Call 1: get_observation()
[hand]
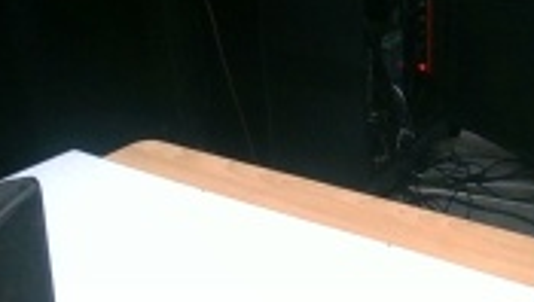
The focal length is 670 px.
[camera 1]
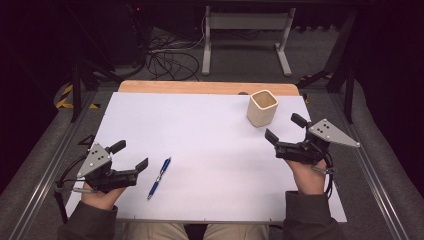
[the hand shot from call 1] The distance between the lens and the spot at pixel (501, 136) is 1.90 m.
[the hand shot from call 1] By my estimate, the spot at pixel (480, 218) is 1.73 m from the camera.
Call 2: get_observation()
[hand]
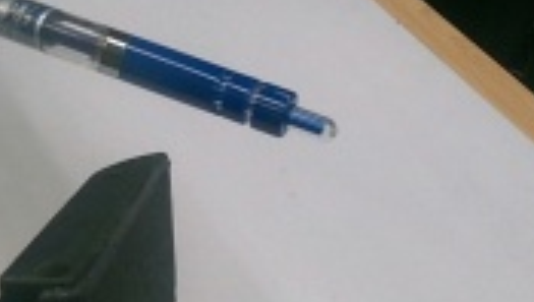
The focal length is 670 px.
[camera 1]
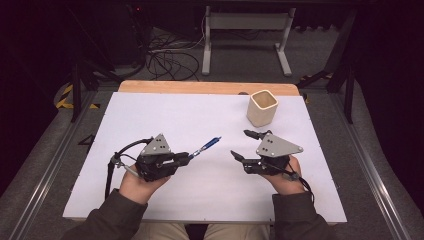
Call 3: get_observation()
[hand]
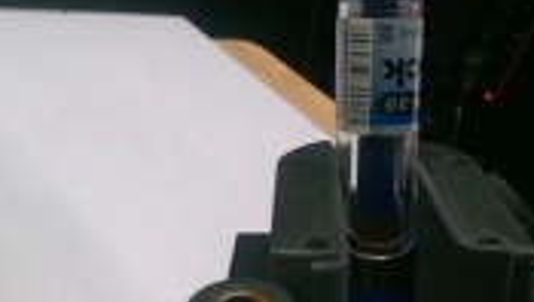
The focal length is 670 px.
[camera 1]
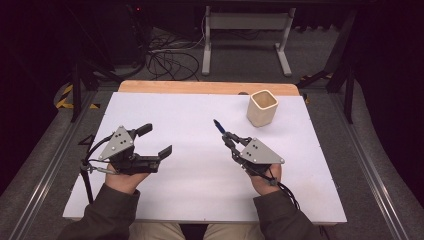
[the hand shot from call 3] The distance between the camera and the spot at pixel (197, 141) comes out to 0.45 m.
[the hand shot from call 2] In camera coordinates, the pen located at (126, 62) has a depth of 0.17 m.
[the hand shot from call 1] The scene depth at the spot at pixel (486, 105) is 1.93 m.
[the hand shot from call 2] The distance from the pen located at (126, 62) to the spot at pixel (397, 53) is 0.37 m.
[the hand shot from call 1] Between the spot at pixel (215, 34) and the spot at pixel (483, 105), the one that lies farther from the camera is the spot at pixel (483, 105).
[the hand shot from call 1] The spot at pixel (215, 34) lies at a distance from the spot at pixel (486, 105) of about 0.89 m.
